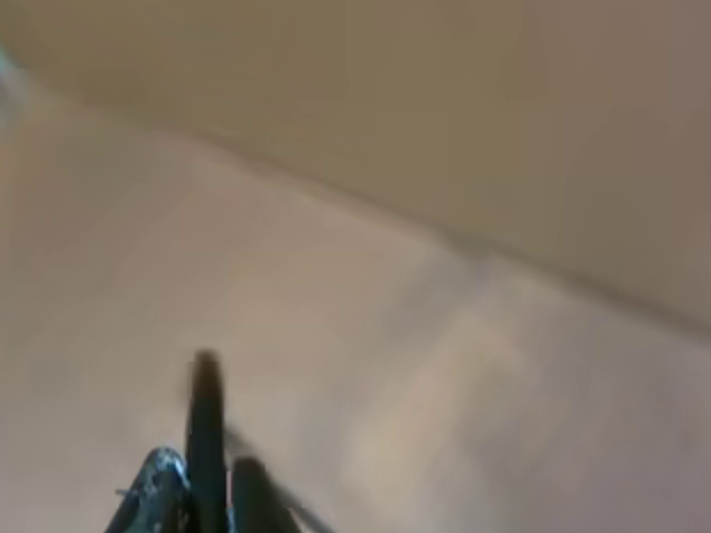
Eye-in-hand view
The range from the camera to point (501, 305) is 41.2 cm.
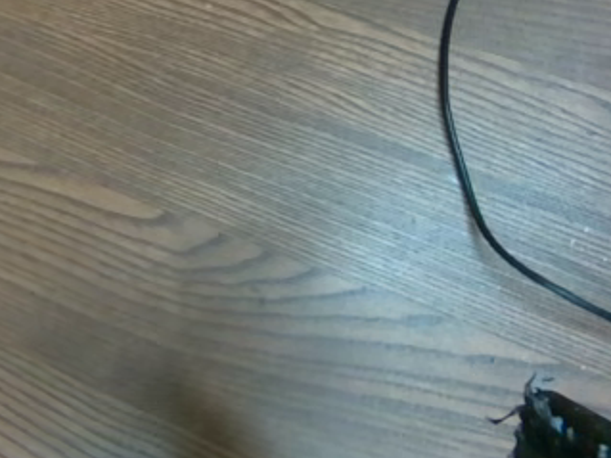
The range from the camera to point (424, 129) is 40.0 cm.
